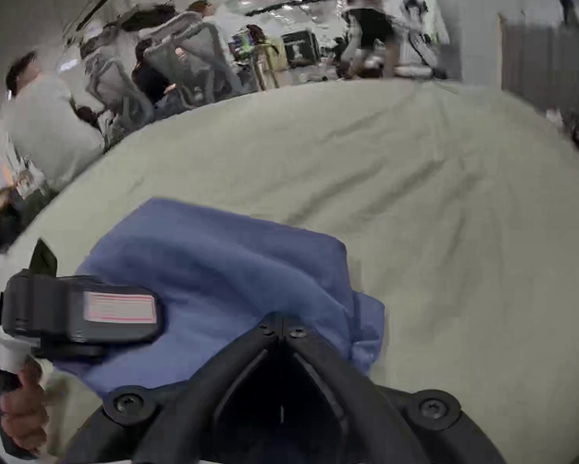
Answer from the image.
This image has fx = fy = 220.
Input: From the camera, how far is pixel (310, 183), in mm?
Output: 240 mm.
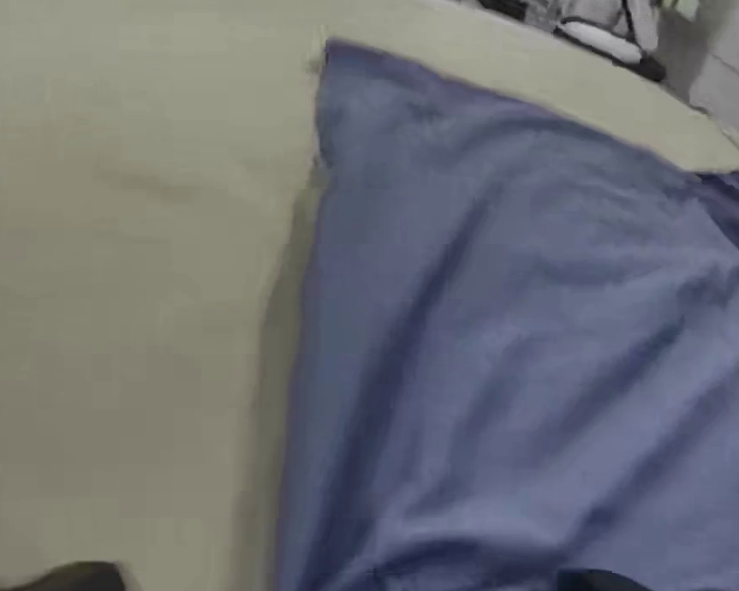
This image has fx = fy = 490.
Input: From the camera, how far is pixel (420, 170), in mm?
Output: 274 mm.
